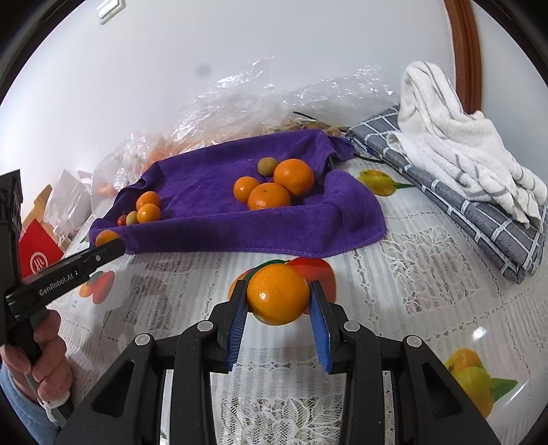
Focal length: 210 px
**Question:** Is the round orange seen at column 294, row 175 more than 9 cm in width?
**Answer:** no

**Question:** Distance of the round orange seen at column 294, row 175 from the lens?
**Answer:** Maybe 20.2 cm.

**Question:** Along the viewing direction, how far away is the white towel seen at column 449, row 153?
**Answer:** 16.1 cm, roughly.

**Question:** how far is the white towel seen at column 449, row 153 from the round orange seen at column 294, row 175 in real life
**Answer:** Approximately 17.8 cm.

